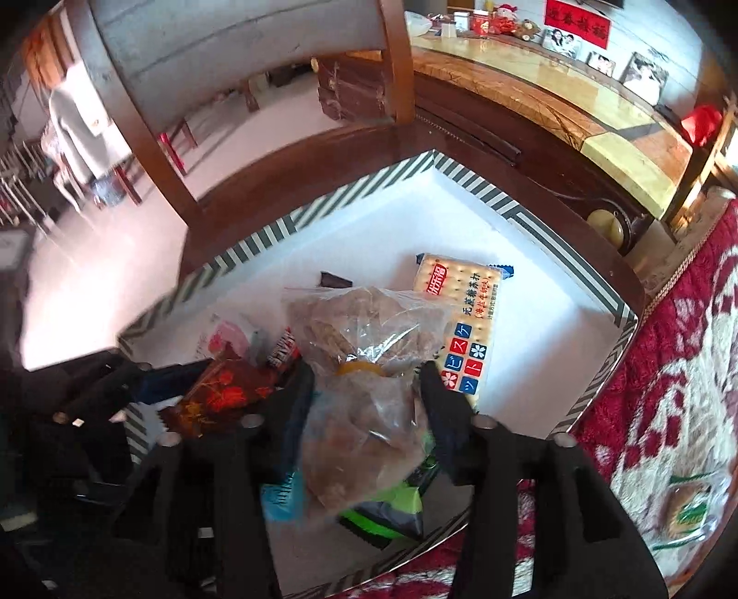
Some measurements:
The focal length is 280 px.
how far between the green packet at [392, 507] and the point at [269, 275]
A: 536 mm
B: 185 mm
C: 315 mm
B: 185 mm
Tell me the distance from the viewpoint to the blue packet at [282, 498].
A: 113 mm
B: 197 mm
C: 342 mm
A: 113 mm
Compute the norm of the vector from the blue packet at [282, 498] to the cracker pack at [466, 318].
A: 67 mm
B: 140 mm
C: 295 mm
B: 140 mm
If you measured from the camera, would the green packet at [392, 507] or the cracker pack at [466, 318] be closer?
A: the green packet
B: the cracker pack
A: the green packet
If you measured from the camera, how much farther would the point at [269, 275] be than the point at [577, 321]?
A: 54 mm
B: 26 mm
A: 54 mm
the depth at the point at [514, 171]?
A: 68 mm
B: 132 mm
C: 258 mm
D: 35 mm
C: 258 mm
